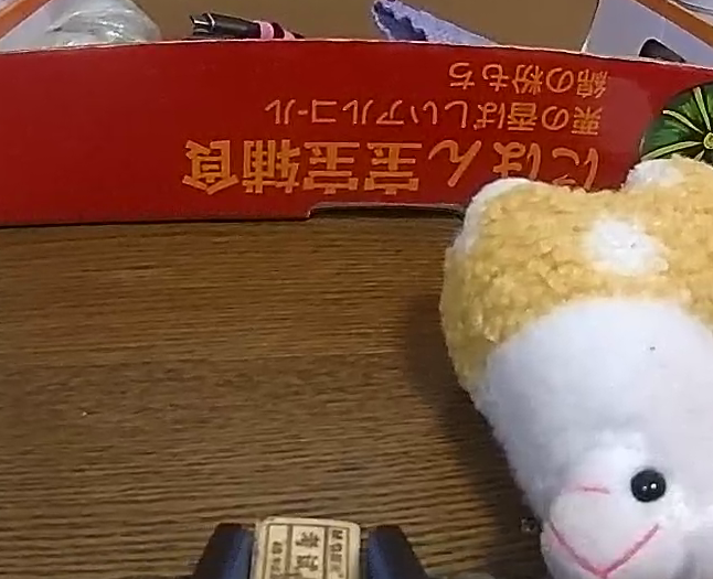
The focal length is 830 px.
The spot at pixel (688, 441) or the red box near (371, 143), farther from camera?
Probably the red box near (371, 143).
I'd like the distance from the camera to the spot at pixel (264, 257). Use meters. Roughly is fine.
Its depth is about 0.28 meters.
Distance of the spot at pixel (690, 45) from the lens? Use meters. Roughly is fine.
Somewhere near 0.38 meters.
From where the camera stands, is the spot at pixel (225, 381) or the spot at pixel (591, 96) closer?
That would be the spot at pixel (225, 381).
At what distance from the camera does the spot at pixel (679, 329) appear? Use meters. Roughly is fine.
That's 0.16 meters.
What's the straight distance from the spot at pixel (264, 257) over to the red box near (371, 143)? Use meters. Roughly is fine.
approx 0.06 meters
depth from camera for the spot at pixel (98, 242)
Use meters. Roughly is fine.
About 0.29 meters.
Tell me the distance between the spot at pixel (591, 96) and the spot at pixel (679, 329). Use meters. Roughly is fine.
About 0.15 meters.
